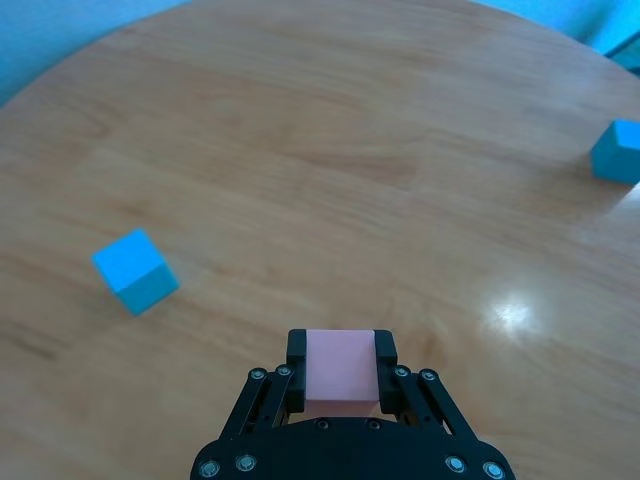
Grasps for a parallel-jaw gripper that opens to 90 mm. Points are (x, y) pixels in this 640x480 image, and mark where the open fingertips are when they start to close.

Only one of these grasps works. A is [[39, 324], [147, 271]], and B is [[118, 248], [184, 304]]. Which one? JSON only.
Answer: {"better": "B", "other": "finger_hits_object"}

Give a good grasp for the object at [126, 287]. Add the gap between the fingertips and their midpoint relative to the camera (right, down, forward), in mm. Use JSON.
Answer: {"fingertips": [[101, 305], [182, 255]], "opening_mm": 53, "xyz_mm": [-103, 21, 233]}

